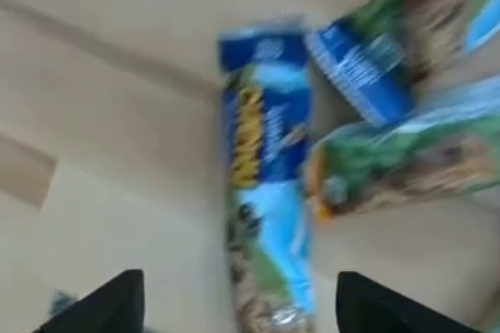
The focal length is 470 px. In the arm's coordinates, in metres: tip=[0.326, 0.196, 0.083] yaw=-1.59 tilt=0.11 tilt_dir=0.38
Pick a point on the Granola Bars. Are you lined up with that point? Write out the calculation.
Granola Bars: pixel (269, 220)
Going straight down, the gripper lands at: (234, 227)
Error right in the picture: about 0.012 m
Error up in the picture: about 0.003 m
Picture right, in the arm's axes = (cos(yaw), sin(yaw)) = (cos(-1.59), sin(-1.59)) = (-0.019, -1.000)
Picture up, in the arm's axes = (-sin(yaw), cos(yaw)) = (1.000, -0.019)
Move = error right * picture right + error up * picture up = 0.012 * (-0.019, -1.000) + 0.003 * (1.000, -0.019) = (0.003, -0.012) m
New position = tip + move = (0.326, 0.196) + (0.003, -0.012) = (0.329, 0.184) m
Distance to move = sqrt(0.003^2 + (-0.012)^2) = 0.012 m
Lined up (within 0.02 m)? 0.012 < 0.02, so yes
